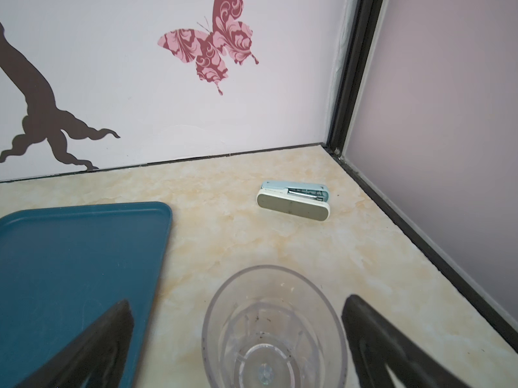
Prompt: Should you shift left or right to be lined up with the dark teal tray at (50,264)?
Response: left

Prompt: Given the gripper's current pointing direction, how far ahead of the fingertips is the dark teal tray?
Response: 14cm

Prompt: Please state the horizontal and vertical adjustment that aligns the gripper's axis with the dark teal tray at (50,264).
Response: 24cm to the left; 12cm down

